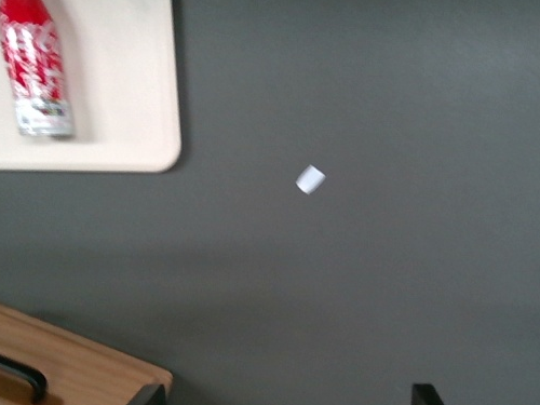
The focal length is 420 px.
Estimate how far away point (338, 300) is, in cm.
51.7
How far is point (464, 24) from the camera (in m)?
0.430
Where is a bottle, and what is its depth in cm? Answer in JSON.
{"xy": [31, 63], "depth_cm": 44.4}
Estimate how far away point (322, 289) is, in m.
0.514
